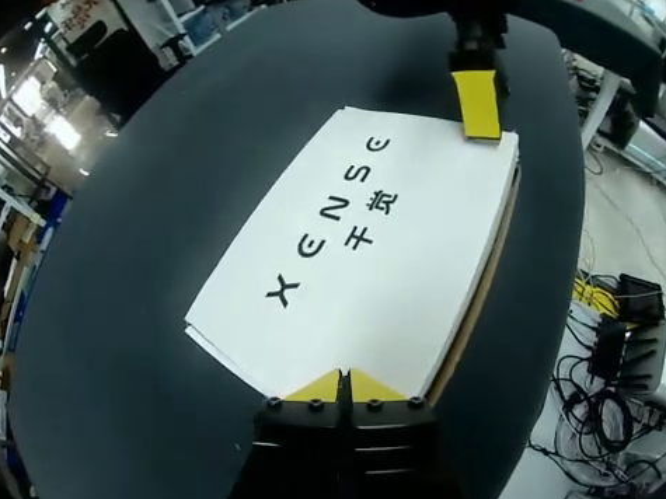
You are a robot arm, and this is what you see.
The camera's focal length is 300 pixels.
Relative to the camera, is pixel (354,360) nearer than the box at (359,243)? Yes.
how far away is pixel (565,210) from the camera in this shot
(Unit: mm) 182 mm.
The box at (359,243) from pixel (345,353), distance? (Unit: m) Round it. 0.06 m.
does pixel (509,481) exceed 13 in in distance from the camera Yes.
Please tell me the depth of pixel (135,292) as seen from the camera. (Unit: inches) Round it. 10 in.
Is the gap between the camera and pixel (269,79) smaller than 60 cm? Yes.
